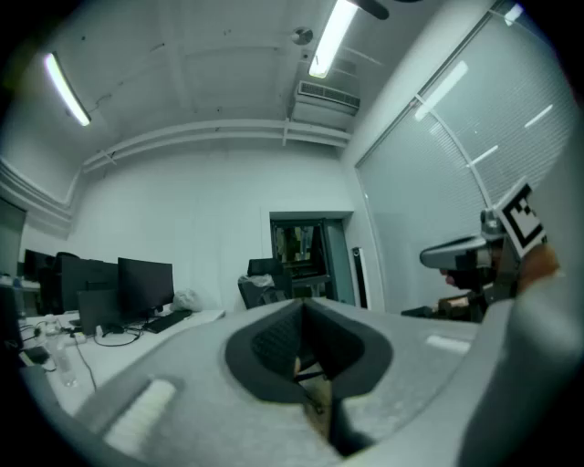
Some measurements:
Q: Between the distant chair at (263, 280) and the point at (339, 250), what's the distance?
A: 1.48 meters.
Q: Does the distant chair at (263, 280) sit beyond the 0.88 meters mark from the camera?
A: Yep.
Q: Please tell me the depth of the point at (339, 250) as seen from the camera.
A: 2.34 meters.
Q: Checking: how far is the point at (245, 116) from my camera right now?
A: 1.93 meters.
